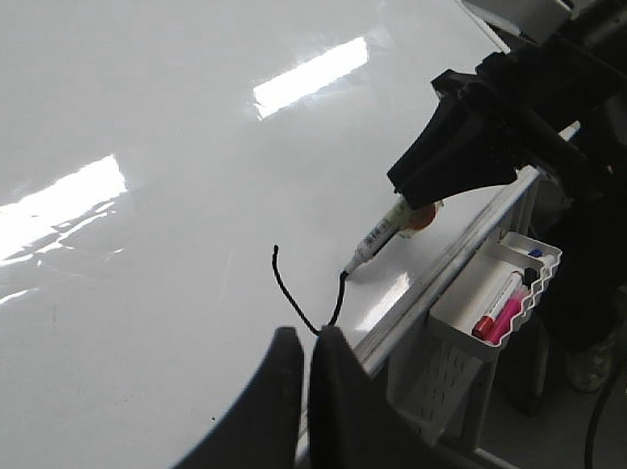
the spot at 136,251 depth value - 0.316 m.
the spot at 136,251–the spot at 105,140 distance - 0.080 m.
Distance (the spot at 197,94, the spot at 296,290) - 0.167 m.
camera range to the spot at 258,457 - 0.068 m.
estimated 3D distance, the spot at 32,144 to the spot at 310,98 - 0.237 m.
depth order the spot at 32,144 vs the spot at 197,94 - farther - The spot at 197,94.
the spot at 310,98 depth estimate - 0.476 m.
